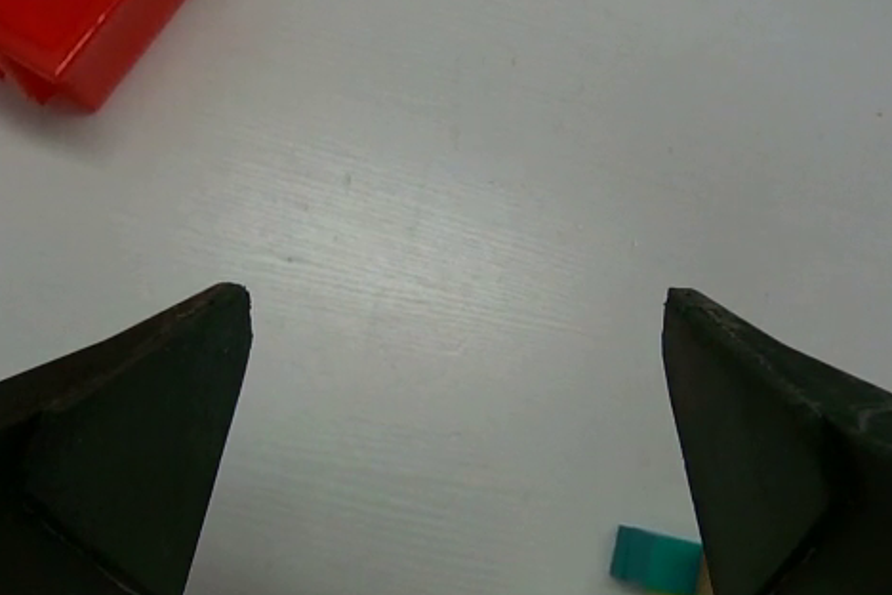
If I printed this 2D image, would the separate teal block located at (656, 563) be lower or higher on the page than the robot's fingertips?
Lower.
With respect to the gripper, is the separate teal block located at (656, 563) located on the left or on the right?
Right.
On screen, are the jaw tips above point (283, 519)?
Yes.
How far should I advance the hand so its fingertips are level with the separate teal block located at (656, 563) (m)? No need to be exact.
0.02 metres.
